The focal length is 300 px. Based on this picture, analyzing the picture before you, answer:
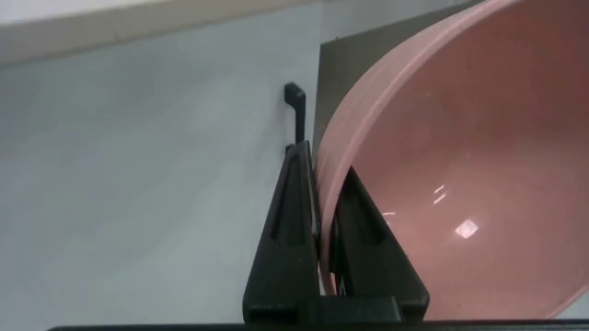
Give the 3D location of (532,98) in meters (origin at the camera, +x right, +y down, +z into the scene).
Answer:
(0.102, -0.031, 0.128)

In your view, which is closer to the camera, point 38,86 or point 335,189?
point 335,189

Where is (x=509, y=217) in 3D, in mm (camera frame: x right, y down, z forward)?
(106, 23, 147)

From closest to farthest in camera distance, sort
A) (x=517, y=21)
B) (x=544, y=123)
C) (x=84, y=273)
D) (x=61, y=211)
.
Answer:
(x=517, y=21) → (x=544, y=123) → (x=61, y=211) → (x=84, y=273)

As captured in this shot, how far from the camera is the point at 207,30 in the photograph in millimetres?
233

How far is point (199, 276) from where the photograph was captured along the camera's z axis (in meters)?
0.458

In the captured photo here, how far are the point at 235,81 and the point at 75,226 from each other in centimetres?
19.4

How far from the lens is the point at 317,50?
318 millimetres

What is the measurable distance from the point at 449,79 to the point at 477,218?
72mm

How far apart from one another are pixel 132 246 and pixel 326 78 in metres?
0.285

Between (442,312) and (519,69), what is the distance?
109 millimetres

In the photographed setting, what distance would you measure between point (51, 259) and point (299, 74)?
11.70 inches

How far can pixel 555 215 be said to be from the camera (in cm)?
13.8

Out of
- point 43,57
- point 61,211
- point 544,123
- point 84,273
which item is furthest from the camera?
point 84,273

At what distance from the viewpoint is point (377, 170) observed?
0.141 m

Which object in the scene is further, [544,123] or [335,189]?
[544,123]

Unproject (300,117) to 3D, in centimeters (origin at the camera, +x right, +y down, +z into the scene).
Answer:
(0.8, -5.8, 32.8)

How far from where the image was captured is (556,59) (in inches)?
4.43

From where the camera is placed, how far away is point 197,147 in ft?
0.985

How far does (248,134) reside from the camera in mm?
333

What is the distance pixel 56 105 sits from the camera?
20.2cm

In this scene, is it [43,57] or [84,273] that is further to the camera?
[84,273]

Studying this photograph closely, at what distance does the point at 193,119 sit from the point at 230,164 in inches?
3.18
